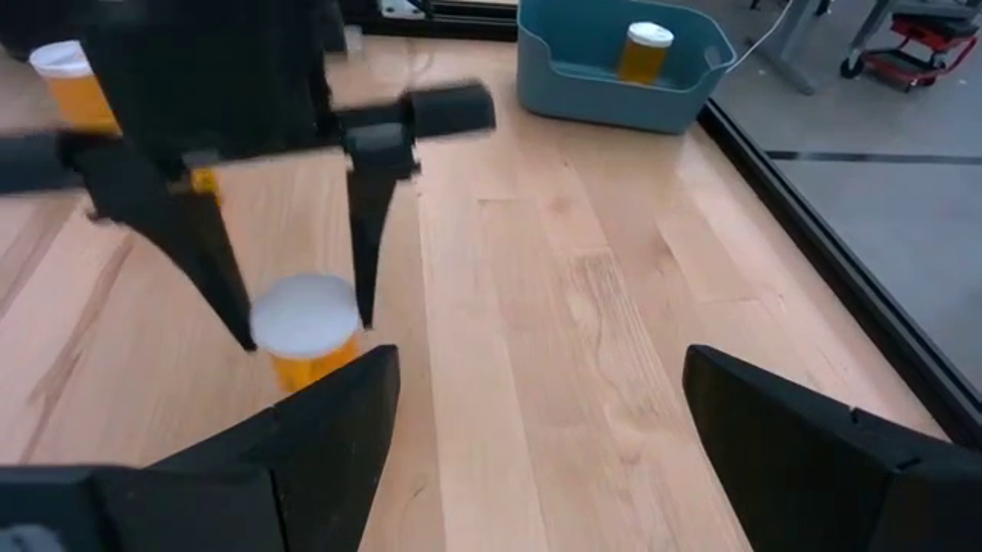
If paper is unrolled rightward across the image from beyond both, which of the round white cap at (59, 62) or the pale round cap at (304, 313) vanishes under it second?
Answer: the pale round cap
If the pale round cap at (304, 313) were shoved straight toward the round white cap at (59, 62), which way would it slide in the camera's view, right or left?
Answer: left
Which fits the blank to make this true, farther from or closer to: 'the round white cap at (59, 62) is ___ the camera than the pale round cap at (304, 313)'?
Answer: farther from
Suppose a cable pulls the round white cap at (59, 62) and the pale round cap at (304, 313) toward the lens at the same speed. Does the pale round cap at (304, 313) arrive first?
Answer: yes
